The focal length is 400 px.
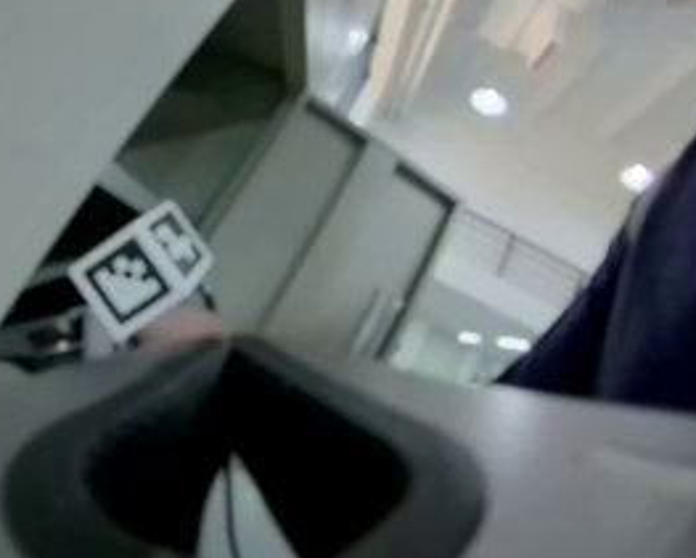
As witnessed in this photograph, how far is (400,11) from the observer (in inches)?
158.27

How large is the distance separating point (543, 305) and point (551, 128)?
2.554 m

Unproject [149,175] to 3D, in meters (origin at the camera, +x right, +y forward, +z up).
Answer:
(-0.250, 0.454, 0.122)

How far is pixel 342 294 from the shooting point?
1.605 feet

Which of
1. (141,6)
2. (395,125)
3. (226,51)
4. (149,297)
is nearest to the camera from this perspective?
(141,6)

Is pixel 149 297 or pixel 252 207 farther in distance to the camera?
pixel 252 207

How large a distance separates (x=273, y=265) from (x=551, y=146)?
19.661 ft

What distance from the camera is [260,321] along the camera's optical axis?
0.457 metres

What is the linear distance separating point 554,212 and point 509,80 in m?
2.133

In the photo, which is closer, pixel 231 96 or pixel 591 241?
pixel 231 96

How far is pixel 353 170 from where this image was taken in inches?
18.54

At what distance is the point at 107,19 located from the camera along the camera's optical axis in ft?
0.366

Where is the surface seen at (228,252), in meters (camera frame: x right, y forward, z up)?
(-0.131, 0.439, 0.026)

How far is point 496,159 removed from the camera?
18.462 feet

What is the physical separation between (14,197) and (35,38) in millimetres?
69

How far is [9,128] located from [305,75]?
354 millimetres

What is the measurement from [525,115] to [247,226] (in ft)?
19.066

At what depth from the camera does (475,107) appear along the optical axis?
5.277 m

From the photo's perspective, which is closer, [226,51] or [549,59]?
[226,51]

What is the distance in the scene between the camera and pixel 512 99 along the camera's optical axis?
494.5 centimetres

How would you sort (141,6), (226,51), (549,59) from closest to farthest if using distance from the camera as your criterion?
(141,6) < (226,51) < (549,59)

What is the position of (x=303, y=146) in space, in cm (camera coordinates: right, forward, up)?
(-4.9, 45.2, 15.3)

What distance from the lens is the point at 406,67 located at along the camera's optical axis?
5030 millimetres
